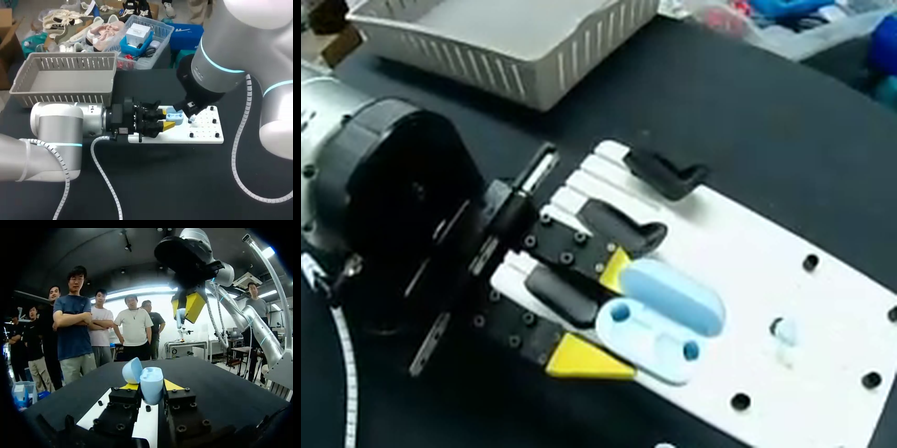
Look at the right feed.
From the surface at (469, 379) to the basket @ (425, 43) it is 34.5 centimeters.
From the case @ (657, 313) to the board @ (835, 369) it is 17.5 centimeters.
From the surface at (615, 358) to the surface at (883, 357) it is 22.1 centimeters.
From the surface at (381, 7) to the surface at (590, 34) it is 32.6 centimeters.
From the surface at (580, 130) to the surface at (571, 365) it is 26.8 centimeters.
Measured from the camera, the surface at (580, 130) is 40.6 centimeters away.
The surface at (381, 7) is at a depth of 50.0 centimeters.
From the viewpoint, the basket @ (425, 43) is farther than the board @ (835, 369) by approximately 15.9 centimeters.
